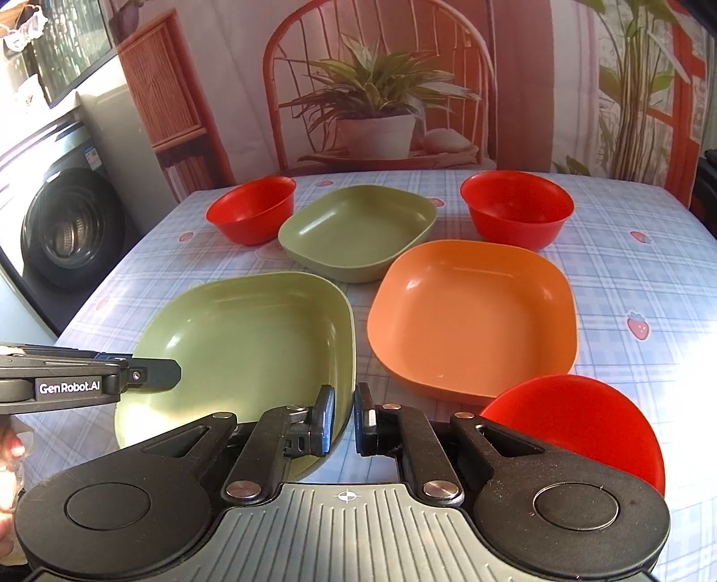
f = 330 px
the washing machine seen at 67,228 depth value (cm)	100.1
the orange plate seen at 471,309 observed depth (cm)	25.0
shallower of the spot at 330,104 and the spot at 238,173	spot at 330,104
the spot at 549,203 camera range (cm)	28.8
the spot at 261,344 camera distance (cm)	19.3
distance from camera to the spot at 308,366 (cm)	17.7
